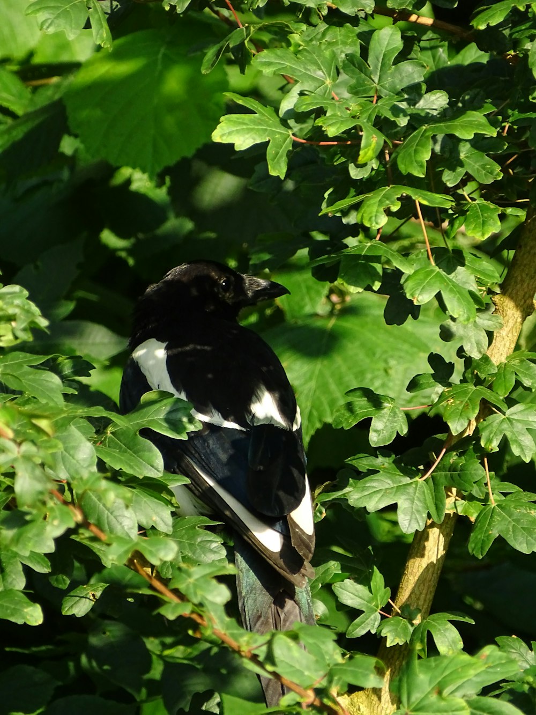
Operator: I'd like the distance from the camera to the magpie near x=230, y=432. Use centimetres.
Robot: 106.6 cm.
